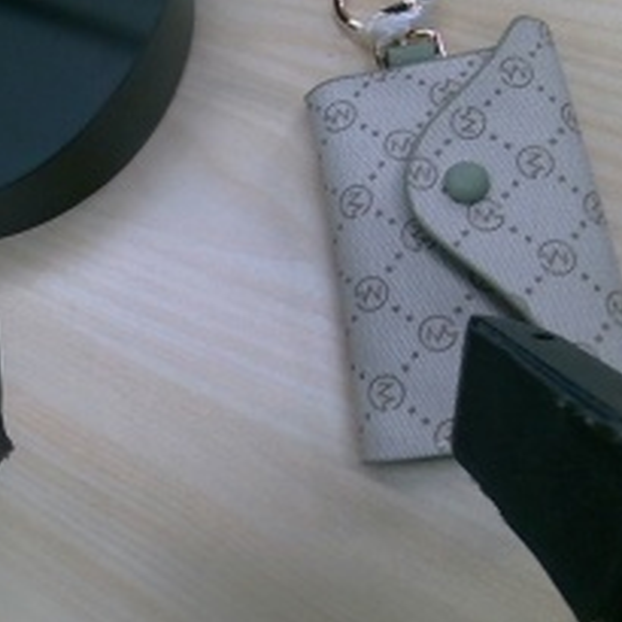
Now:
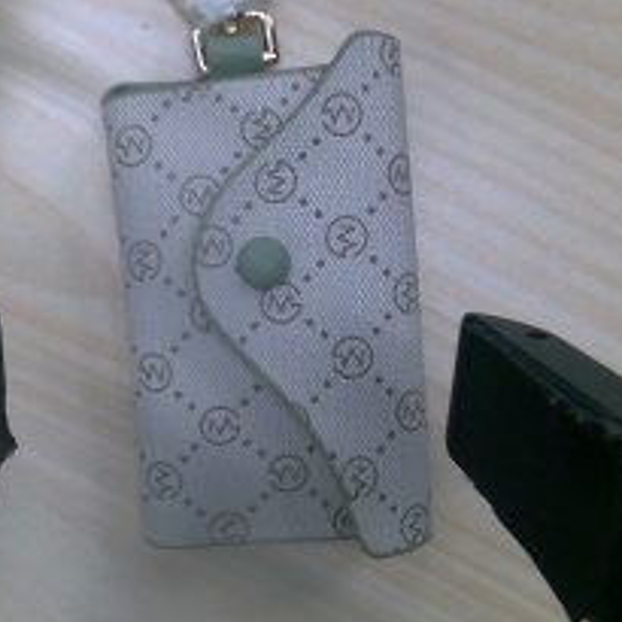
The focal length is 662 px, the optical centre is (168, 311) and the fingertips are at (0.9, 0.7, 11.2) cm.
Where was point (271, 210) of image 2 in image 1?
[467, 144]
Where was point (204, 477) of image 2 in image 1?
[427, 384]
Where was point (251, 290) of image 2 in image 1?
[458, 206]
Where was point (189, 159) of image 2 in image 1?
[389, 119]
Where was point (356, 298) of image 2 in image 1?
[552, 210]
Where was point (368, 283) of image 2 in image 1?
[560, 198]
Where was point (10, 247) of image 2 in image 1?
[223, 224]
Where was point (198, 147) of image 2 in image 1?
[396, 111]
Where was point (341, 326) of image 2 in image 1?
[542, 232]
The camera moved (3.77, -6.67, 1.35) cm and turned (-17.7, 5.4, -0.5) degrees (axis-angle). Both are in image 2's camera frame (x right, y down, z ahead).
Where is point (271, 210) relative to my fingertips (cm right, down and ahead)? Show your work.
Match in image 1: (467, 144)
Lens distortion: small
Without the rotation = (467, 144) rotated by (17.7, -5.4, 0.5) degrees = (432, -85)
Disparity in y = -85 − 210 = -295 px
Pixels from centre = -85 − 311 = -396 px
Depth = (focal length × move down − pixels from centre × move ahead) / disparity = (662 × (-6.67) − (-396) × 1.35) / (-295) = (-4415.54 − (-534.6)) / (-295) = -3880.94 / (-295) = 13.2 cm
Right of the camera = (x − centre x) × depth / focal length = (271 − 168) × 13.2 / 662 = 2.1 cm
Down from the camera = (y − centre y) × depth / focal length = (210 − 311) × 13.2 / 662 = -2.0 cm
From the fingertips = (right, down, depth) − fingertips = (2.1, -2.0, 13.2) − (0.9, 0.7, 11.2) = (1.2, -2.7, 2.0) cm
Would closing now pinch that exact spot? no
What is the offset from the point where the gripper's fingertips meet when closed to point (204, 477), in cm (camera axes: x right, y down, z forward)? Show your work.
Match in image 1: (427, 384)
Lens distortion: small
Without the rotation = (427, 384) rotated by (17.7, -5.4, 0.5) degrees = (360, 180)
Disparity in y = 180 − 477 = -297 px
Pixels from centre = 180 − 311 = -131 px
Depth = (focal length × move down − pixels from centre × move ahead) / disparity = (662 × (-6.67) − (-131) × 1.35) / (-297) = (-4415.54 − (-176.85)) / (-297) = -4238.69 / (-297) = 14.3 cm
Right of the camera = (x − centre x) × depth / focal length = (204 − 168) × 14.3 / 662 = 0.8 cm
Down from the camera = (y − centre y) × depth / focal length = (477 − 311) × 14.3 / 662 = 3.6 cm
From the fingertips = (right, down, depth) − fingertips = (0.8, 3.6, 14.3) − (0.9, 0.7, 11.2) = (-0.1, 2.9, 3.1) cm
Would closing now pinch that exact spot? no
